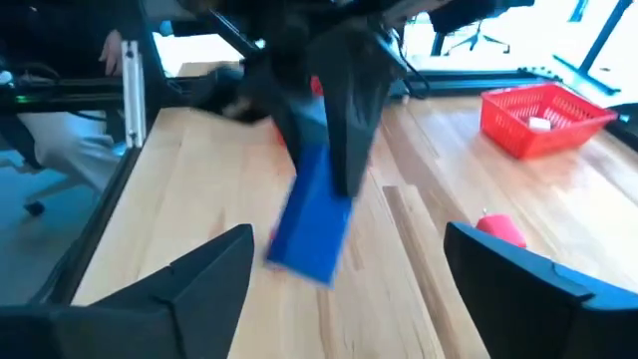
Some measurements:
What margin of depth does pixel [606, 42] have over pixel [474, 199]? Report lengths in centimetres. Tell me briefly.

It's 243.9cm deeper.

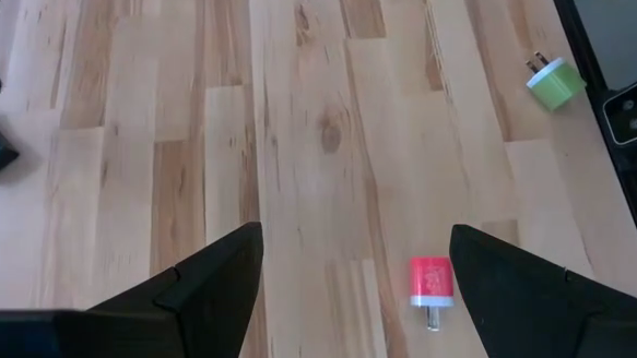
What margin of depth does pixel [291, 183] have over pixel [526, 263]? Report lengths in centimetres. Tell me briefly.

It's 22.4cm deeper.

